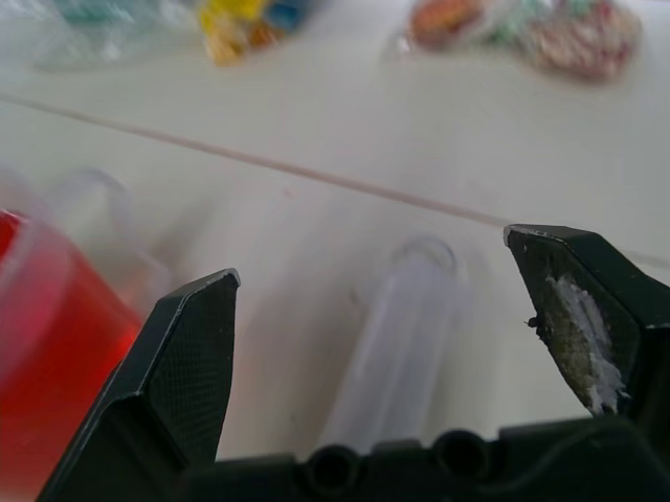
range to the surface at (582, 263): 7 centimetres.
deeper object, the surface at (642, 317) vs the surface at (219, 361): The surface at (219, 361).
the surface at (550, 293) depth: 8 centimetres.
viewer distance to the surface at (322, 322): 18 centimetres.
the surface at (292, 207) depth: 24 centimetres.
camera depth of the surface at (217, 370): 8 centimetres.
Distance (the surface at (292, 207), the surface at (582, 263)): 18 centimetres.
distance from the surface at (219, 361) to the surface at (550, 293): 7 centimetres.
